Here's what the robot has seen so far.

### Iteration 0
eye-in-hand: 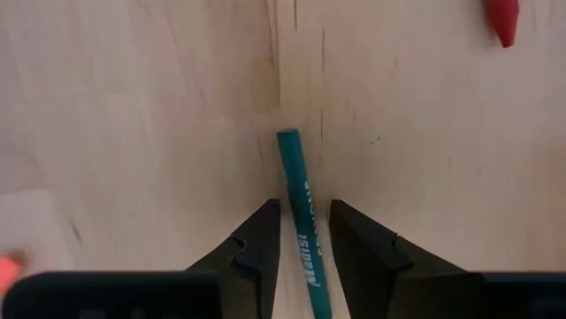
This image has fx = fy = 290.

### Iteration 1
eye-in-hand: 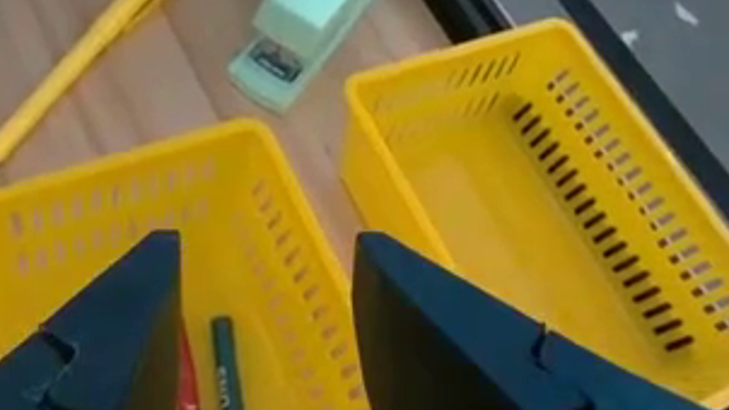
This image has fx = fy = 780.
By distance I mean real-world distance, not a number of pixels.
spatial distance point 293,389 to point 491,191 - 129 mm.
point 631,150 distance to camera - 338 mm.
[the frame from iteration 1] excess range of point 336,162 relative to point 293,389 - 54 mm.
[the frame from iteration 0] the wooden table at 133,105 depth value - 99 mm.
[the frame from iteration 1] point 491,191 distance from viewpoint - 362 mm.
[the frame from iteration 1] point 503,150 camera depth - 374 mm.
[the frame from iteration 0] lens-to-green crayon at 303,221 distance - 104 mm.
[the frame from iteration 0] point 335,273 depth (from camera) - 114 mm.
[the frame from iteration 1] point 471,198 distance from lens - 356 mm.
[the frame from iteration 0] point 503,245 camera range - 112 mm.
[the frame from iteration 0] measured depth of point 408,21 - 93 mm.
